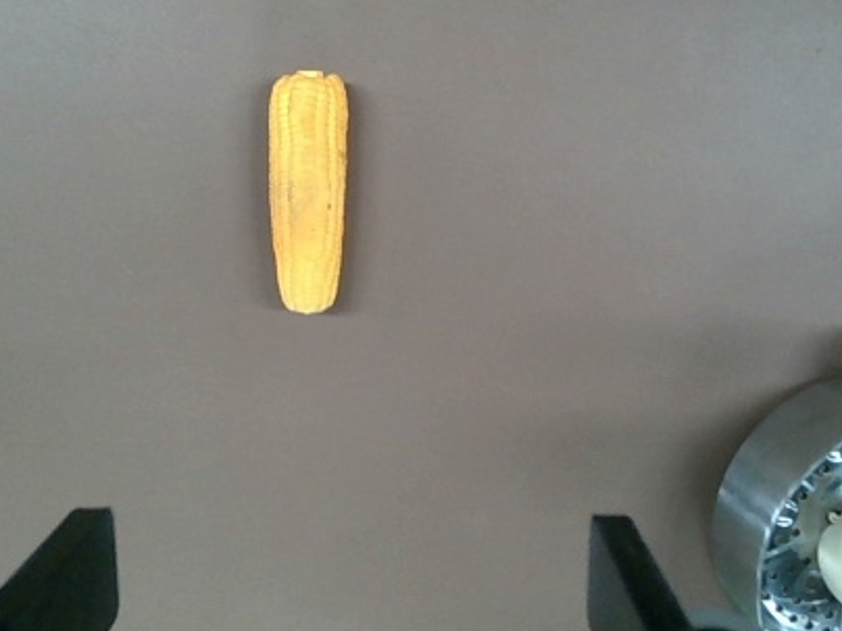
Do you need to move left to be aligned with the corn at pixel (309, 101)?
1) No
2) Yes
2) Yes
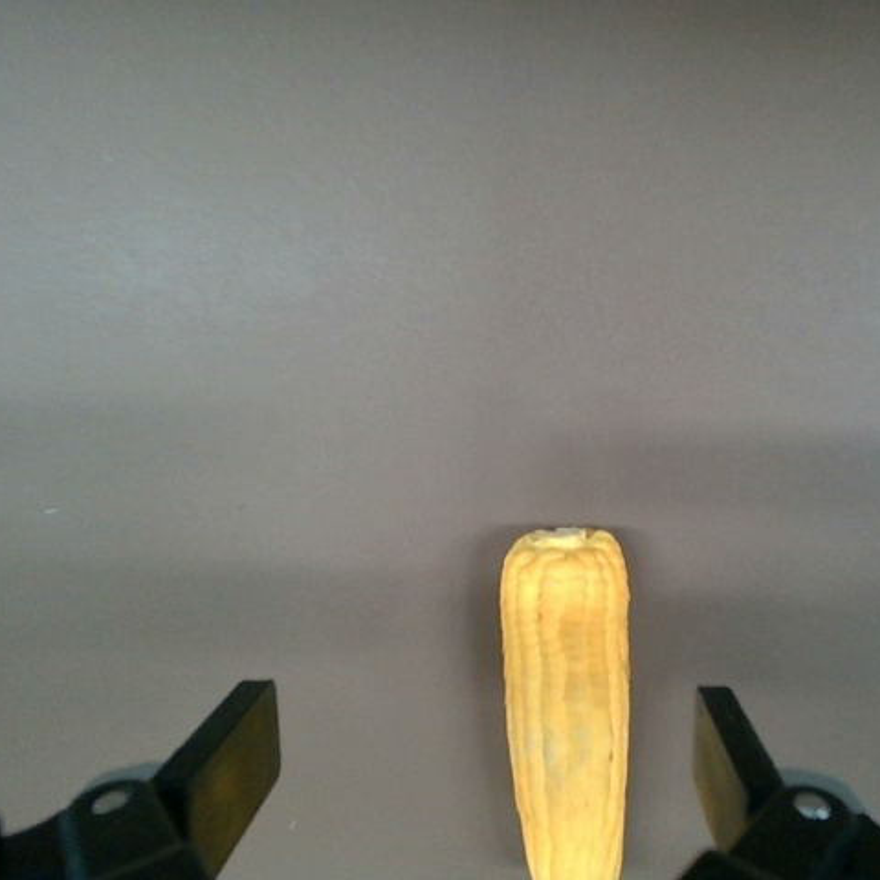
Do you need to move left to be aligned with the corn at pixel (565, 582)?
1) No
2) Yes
1) No
